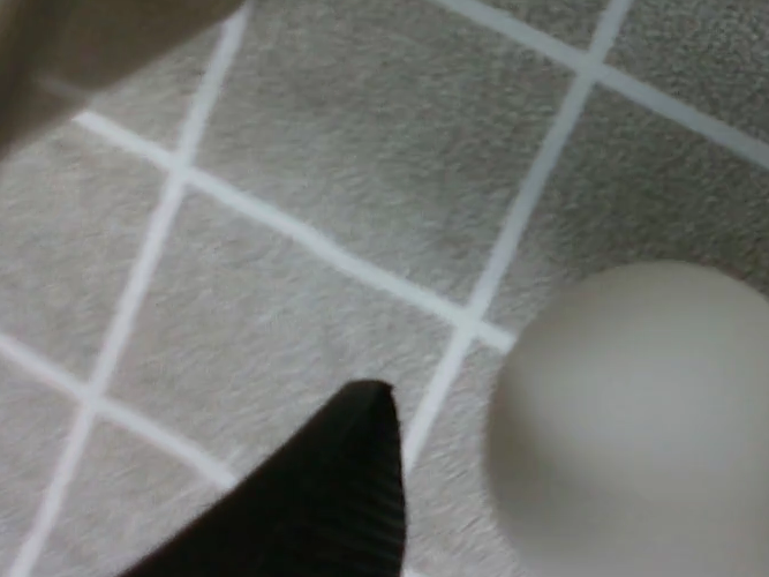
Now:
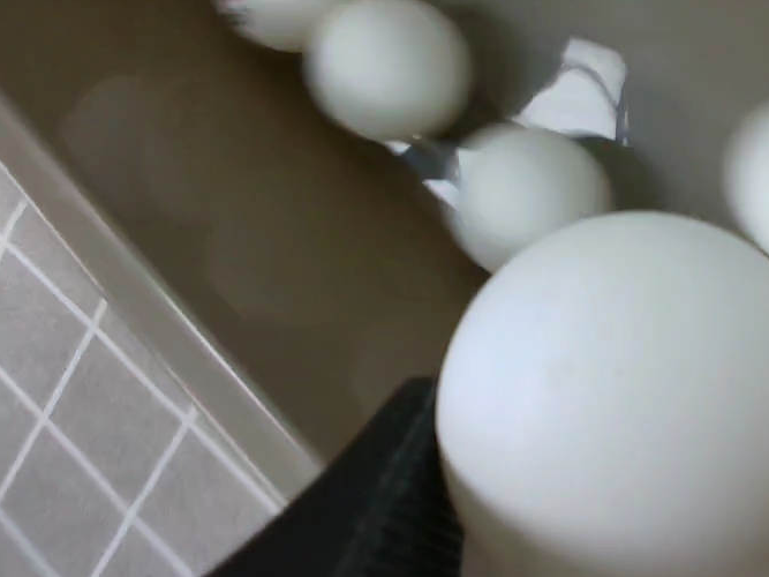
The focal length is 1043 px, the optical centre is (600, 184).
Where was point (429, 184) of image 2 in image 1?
out of view
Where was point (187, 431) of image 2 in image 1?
out of view
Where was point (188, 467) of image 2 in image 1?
out of view
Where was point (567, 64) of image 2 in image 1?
out of view
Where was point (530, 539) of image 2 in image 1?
moved
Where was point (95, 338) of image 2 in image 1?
out of view
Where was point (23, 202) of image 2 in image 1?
out of view
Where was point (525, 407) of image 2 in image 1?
moved
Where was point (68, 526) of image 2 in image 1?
out of view
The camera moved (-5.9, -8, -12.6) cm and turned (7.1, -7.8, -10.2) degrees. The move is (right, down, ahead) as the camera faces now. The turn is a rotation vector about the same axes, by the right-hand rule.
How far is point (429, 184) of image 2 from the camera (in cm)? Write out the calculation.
In image 1: out of view, so can't triangulate
Depth ≈ 30.7 cm
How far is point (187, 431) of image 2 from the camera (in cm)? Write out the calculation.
In image 1: out of view, so can't triangulate
Depth ≈ 33.9 cm
